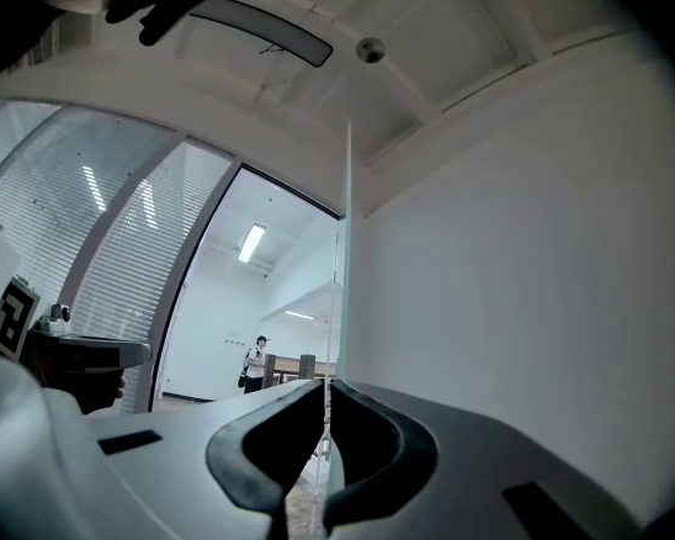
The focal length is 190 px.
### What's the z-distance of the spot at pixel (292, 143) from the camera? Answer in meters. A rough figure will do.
About 1.52 meters

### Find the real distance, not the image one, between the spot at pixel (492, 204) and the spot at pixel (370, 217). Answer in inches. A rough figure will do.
About 41 inches

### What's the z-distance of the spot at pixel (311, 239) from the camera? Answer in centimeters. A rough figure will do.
About 321 centimeters

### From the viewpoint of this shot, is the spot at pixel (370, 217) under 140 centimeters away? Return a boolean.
False

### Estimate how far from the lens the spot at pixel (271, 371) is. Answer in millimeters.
About 2784 millimeters

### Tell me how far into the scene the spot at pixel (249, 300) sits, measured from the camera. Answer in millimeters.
About 4235 millimeters

